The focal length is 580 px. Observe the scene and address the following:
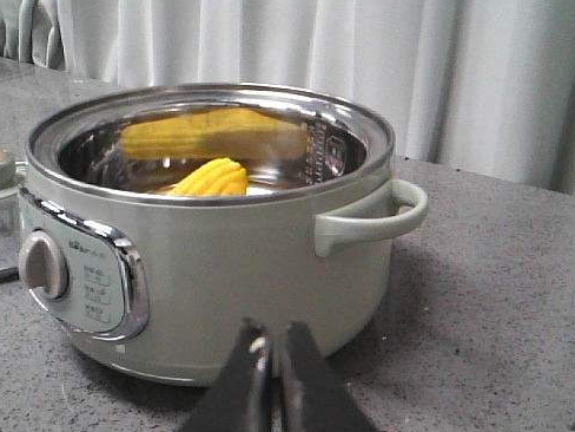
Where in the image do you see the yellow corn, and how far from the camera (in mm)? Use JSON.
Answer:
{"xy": [211, 178], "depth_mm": 405}

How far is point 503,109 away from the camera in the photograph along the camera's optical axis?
64.6cm

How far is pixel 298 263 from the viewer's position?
0.308m

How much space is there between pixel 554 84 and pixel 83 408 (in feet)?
1.831

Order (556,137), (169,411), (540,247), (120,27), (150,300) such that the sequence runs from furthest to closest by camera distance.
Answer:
(120,27) > (556,137) > (540,247) > (169,411) > (150,300)

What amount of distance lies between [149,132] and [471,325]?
0.290m

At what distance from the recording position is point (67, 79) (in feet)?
3.394

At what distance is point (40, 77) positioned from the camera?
103.9 centimetres

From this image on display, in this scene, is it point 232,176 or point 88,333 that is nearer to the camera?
point 88,333

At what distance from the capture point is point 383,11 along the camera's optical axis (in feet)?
2.207

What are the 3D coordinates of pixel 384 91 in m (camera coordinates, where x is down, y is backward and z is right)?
(-0.153, -0.709, 0.119)

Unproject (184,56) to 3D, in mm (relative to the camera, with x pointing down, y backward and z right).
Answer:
(-257, -922, -166)

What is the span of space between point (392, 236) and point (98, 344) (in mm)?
179

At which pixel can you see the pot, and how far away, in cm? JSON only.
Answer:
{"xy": [233, 266], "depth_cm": 29.7}

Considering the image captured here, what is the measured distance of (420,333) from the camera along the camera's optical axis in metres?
0.411

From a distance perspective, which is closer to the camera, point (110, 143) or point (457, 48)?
point (110, 143)

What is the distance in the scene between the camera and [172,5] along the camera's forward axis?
34.92 inches

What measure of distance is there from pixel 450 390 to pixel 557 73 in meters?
0.412

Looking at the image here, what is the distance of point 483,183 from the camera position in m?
0.658
